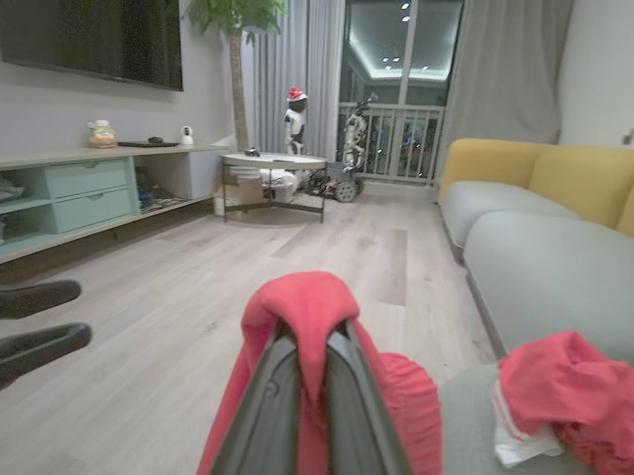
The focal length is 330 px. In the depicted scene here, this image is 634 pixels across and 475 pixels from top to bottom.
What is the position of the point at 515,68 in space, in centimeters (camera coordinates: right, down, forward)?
(187.3, -159.1, 311.7)

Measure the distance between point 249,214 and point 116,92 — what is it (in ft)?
3.97

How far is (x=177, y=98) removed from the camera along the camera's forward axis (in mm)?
2570

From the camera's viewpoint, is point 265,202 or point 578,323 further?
point 265,202

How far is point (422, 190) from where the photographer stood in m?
3.83

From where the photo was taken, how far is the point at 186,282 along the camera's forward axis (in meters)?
1.49

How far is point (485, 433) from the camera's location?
38.8 centimetres

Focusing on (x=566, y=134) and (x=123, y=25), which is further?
(x=566, y=134)

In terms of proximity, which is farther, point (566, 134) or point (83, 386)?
point (566, 134)

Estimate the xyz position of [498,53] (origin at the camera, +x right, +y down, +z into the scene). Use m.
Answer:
(1.735, -1.765, 3.159)

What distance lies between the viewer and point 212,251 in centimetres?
187.4

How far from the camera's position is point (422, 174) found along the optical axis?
3956 mm

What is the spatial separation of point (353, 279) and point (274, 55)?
10.307 feet

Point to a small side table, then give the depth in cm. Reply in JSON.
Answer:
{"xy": [276, 165], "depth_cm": 230.1}

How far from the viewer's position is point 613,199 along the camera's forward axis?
152.8cm

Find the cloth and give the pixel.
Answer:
(298, 297)

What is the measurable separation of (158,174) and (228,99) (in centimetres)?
134.2

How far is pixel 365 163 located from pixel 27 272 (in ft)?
11.38

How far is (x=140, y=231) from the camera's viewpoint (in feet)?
7.14
